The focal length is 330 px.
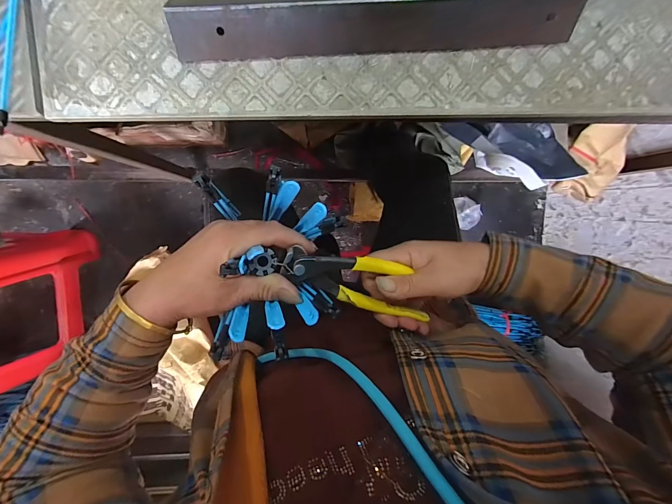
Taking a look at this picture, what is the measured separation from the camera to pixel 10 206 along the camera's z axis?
3.167ft

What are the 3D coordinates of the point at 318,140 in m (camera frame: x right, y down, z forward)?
(-0.055, -0.335, 0.992)

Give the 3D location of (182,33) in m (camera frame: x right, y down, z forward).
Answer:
(-0.116, -0.166, 0.247)

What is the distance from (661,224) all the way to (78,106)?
103.3 cm

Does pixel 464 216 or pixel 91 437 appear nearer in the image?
pixel 91 437

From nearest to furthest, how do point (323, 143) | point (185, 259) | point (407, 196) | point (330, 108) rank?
point (185, 259) < point (330, 108) < point (407, 196) < point (323, 143)

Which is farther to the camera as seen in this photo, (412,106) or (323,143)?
(323,143)

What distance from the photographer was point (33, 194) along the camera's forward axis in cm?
96.9

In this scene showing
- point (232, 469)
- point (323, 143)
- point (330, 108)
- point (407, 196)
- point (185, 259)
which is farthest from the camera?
point (323, 143)

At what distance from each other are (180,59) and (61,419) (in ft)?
0.95

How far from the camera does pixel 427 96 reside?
0.28 metres

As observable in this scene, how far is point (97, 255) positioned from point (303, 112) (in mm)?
1026

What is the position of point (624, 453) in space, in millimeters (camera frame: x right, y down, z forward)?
(176, 124, 205)

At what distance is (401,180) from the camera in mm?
649

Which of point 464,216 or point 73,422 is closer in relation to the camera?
point 73,422

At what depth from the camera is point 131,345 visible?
24.1cm

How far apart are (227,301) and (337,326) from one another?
0.447 ft

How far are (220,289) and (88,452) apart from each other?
16.7 centimetres

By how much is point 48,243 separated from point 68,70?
0.86 m

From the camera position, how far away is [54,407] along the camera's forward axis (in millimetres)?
232

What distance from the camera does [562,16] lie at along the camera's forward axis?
0.27 meters

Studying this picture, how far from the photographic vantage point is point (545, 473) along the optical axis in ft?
0.58

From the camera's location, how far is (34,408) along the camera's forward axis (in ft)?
0.77
